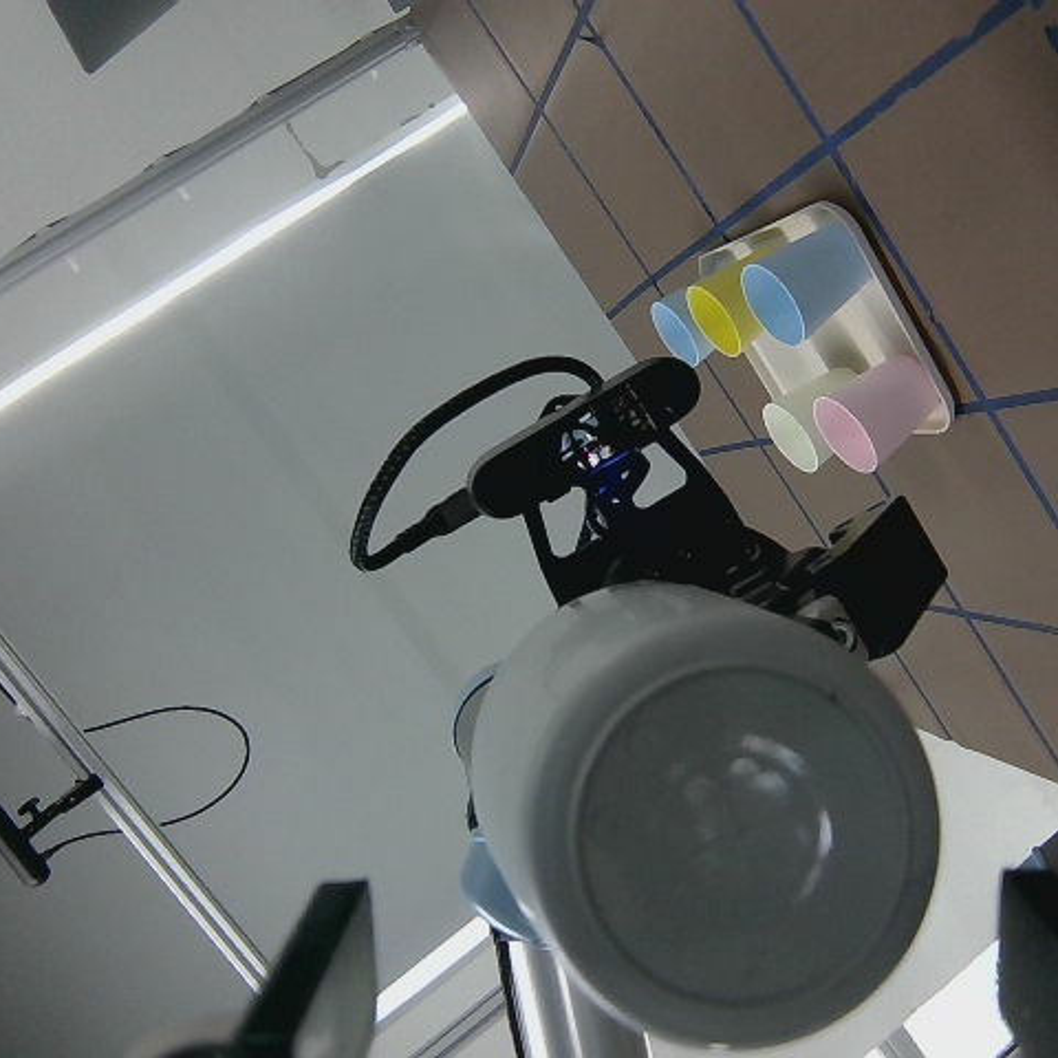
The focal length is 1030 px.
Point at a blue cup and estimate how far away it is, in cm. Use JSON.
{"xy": [799, 287], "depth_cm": 79.6}
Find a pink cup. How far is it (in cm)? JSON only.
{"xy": [871, 417], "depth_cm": 83.3}
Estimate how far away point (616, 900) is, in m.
0.138
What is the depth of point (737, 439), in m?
1.335
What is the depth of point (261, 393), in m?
2.424
